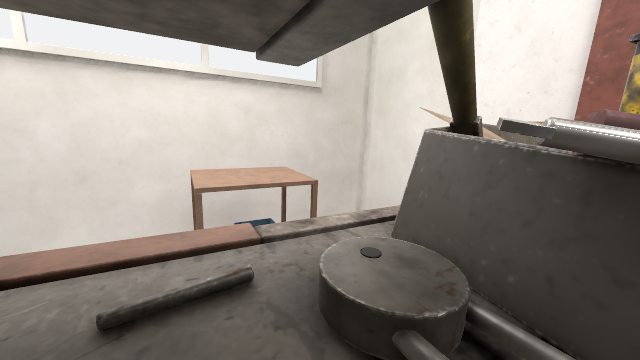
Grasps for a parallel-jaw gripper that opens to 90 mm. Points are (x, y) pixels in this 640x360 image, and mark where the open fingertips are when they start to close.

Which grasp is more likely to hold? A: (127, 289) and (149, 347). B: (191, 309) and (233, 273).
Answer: A

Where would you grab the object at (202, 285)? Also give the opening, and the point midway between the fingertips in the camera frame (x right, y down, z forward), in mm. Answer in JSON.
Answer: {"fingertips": [[187, 278], [208, 315]], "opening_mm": 30, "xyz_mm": [-53, 49, 109]}

